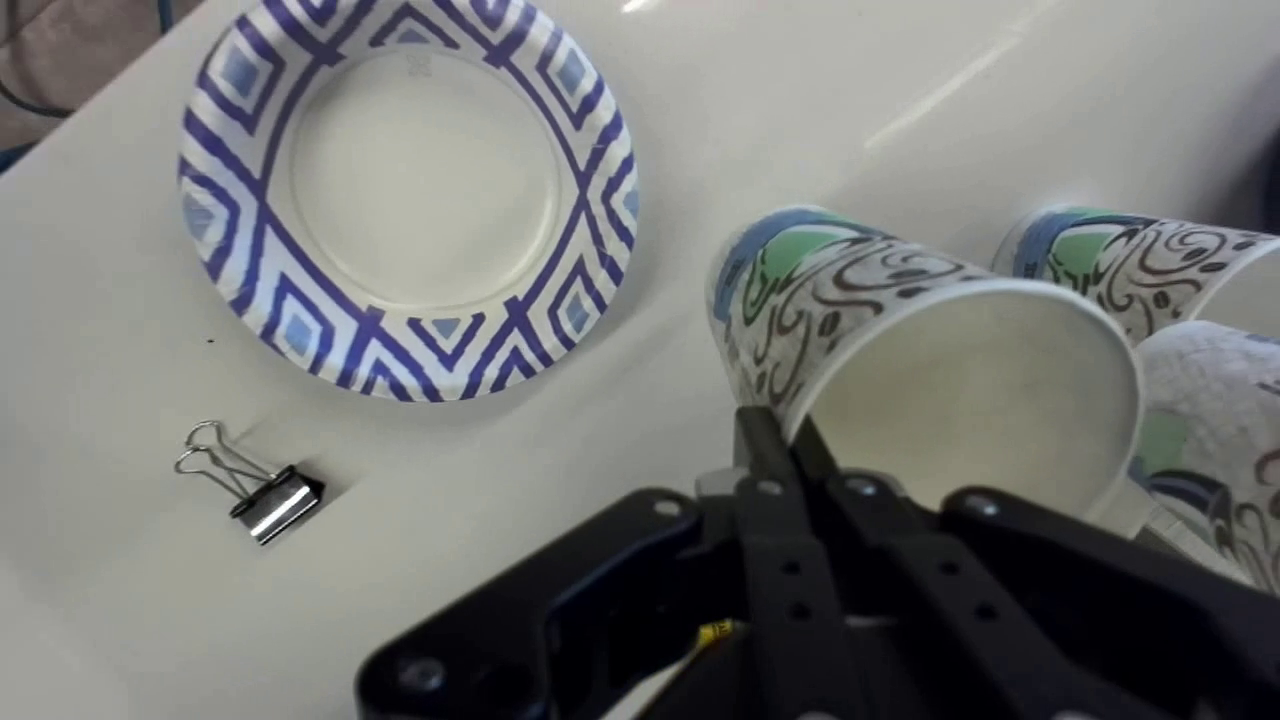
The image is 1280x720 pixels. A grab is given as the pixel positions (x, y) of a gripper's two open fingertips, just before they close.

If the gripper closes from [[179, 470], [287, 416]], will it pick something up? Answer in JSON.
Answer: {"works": false, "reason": "misses"}

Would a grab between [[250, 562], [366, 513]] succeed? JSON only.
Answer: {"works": false, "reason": "misses"}

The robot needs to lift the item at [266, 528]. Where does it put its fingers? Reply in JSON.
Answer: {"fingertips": [[216, 519], [337, 470]]}

